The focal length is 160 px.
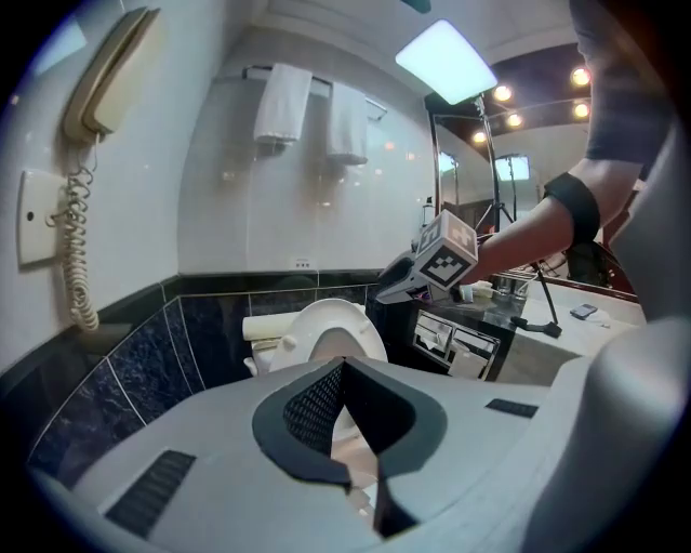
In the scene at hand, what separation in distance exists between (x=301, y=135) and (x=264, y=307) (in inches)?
24.26

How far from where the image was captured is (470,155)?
1.05 m

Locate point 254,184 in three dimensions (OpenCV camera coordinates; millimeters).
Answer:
(-281, -287, 429)

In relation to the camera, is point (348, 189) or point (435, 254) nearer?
point (435, 254)

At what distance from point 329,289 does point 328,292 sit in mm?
13

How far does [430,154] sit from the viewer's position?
0.79m

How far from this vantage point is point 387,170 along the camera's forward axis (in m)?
0.66

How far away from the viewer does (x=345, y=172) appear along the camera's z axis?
1.854 feet

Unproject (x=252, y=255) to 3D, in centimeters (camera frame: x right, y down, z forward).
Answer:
(-29.1, -6.4, 46.8)

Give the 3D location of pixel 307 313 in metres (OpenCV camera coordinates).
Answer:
(-0.094, 0.091, 0.394)

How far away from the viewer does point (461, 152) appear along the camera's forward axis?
0.99 metres

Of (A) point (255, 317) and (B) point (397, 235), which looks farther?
(B) point (397, 235)

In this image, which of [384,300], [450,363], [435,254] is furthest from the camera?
[450,363]

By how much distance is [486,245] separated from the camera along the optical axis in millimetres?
209

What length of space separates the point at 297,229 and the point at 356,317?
340mm

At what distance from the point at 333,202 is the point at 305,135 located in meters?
0.27

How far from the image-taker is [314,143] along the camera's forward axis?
1.592ft

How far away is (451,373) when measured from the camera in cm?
47.9

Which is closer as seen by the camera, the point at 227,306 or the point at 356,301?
the point at 227,306

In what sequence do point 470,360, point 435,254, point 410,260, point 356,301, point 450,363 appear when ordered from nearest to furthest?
point 435,254, point 410,260, point 470,360, point 450,363, point 356,301

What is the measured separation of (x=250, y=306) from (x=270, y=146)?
0.54 metres

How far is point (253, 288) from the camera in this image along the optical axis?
48.5cm

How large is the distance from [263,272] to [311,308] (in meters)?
0.22
